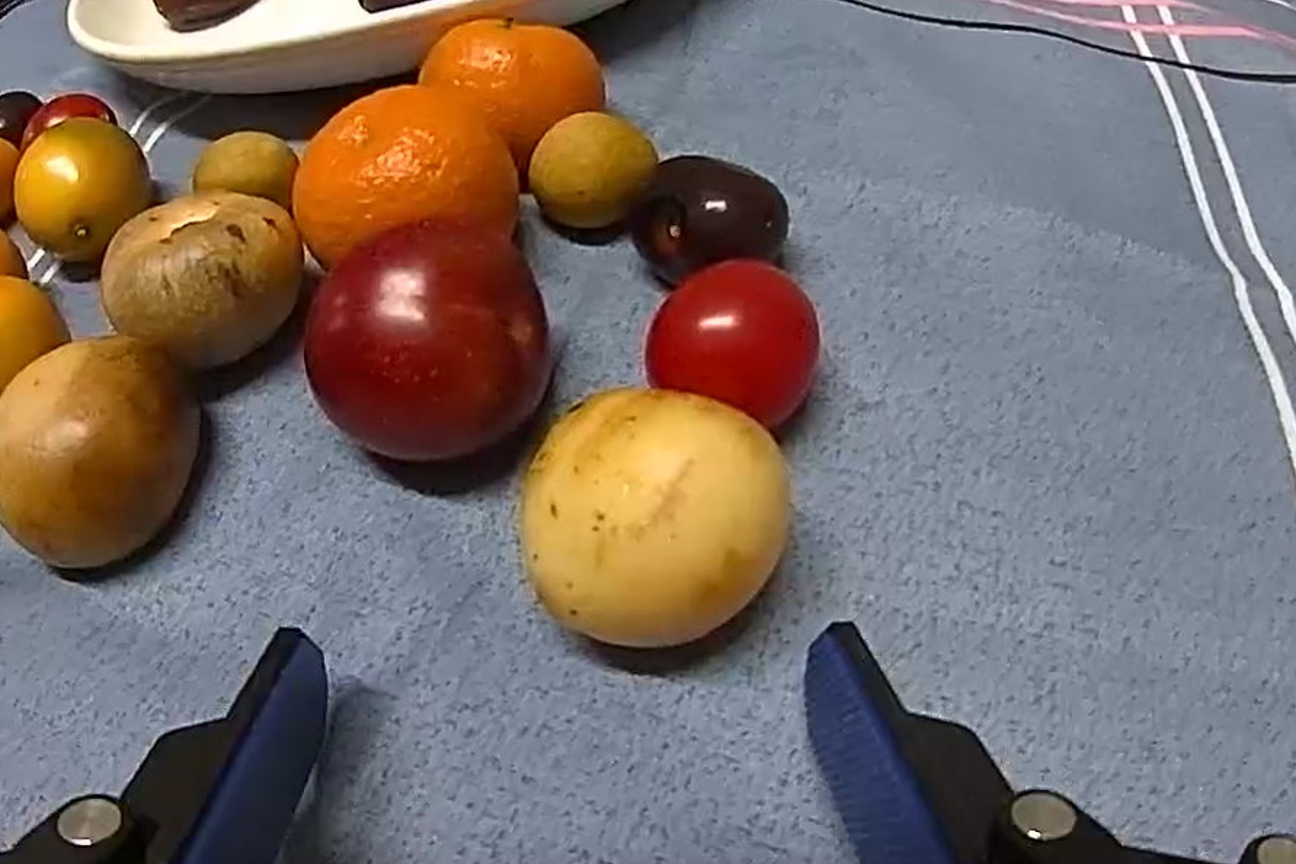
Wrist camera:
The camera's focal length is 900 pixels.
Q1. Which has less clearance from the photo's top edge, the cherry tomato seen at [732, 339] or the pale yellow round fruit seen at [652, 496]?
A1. the cherry tomato

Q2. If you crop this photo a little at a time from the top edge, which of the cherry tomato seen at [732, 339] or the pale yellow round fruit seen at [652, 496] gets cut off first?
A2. the cherry tomato

